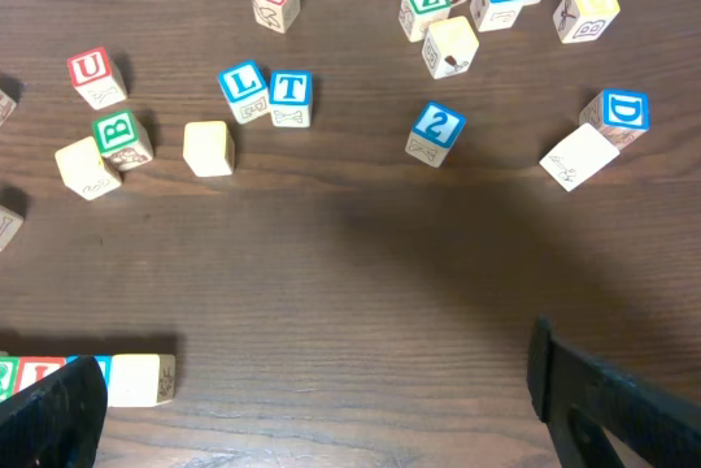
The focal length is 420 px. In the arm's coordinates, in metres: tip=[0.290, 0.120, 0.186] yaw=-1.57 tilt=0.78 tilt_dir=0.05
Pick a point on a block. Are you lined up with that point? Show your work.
Block: at (98, 83)
Spot straight below the gripper: (325, 387)
Gap right in the image ≈ -0.174 m
Gap up in the image ≈ 0.219 m
Image right, in the arm's axes = (cos(yaw), sin(yaw)) = (cos(-1.57), sin(-1.57)) = (0.001, -1.000)
Image up, in the arm's axes = (-sin(yaw), cos(yaw)) = (1.000, 0.001)
Move = gap right × image right + gap up × image up = -0.174 × (0.001, -1.000) + 0.219 × (1.000, 0.001) = (0.219, 0.174) m
New position = tip + move = (0.290, 0.120) + (0.219, 0.174) = (0.509, 0.294) m
Distance to move = √(0.219² + 0.174²) = 0.280 m
Lined up (within 0.02 m)? 0.280 ≥ 0.02, so no
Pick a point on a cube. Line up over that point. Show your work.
Cube: at (438, 128)
Spot straight below the gripper: (325, 387)
Gap right in the image ≈ 0.081 m
Gap up in the image ≈ 0.171 m
Image right, in the arm's axes = (cos(yaw), sin(yaw)) = (cos(-1.57), sin(-1.57)) = (0.001, -1.000)
Image up, in the arm's axes = (-sin(yaw), cos(yaw)) = (1.000, 0.001)
Move = gap right × image right + gap up × image up = 0.081 × (0.001, -1.000) + 0.171 × (1.000, 0.001) = (0.171, -0.081) m
New position = tip + move = (0.290, 0.120) + (0.171, -0.081) = (0.461, 0.039) m
Distance to move = √(0.171² + (-0.081)²) = 0.189 m
Lined up to begin with (within 0.02 m)? 0.189 ≥ 0.02, so no
